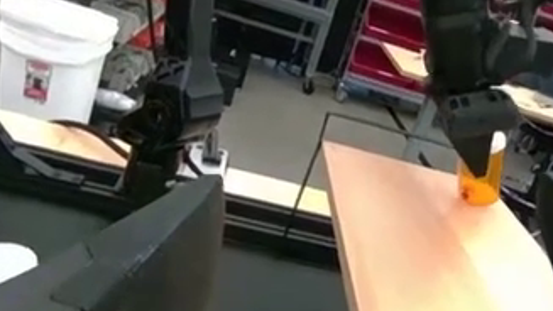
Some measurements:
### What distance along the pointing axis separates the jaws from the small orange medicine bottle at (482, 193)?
36.3 cm or so.

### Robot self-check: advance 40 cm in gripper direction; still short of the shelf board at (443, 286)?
no

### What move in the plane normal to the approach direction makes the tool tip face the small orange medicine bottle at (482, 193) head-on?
13.8 cm right and 21.2 cm down should do it.

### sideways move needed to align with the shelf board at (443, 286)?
Just about 6.9 cm right.

